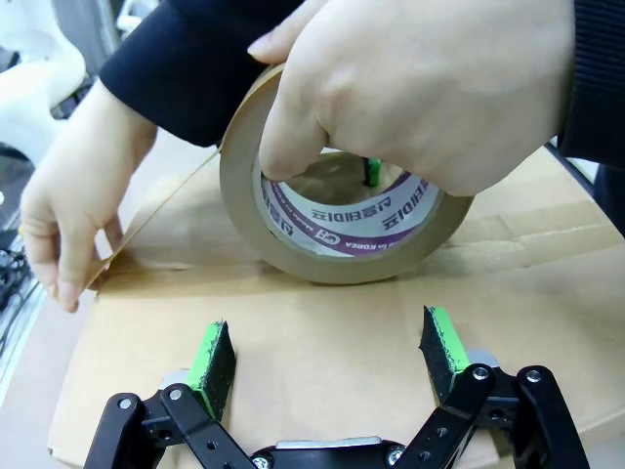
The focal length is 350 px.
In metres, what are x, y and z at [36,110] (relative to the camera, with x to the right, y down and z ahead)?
(-0.466, -0.221, 0.440)

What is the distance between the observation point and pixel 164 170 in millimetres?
527

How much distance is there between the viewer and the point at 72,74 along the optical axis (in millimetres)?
510

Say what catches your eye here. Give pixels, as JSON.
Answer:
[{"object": "person running tape", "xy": [338, 210]}]

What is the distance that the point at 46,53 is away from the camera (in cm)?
43.8

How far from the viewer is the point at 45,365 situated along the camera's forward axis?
10.66 inches

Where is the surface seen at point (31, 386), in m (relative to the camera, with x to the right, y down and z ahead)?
(-0.279, 0.142, 0.252)

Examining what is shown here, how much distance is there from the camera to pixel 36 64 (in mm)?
425

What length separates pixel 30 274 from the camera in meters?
0.58

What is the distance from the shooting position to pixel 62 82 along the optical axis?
0.49 m

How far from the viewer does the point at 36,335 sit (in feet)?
0.99
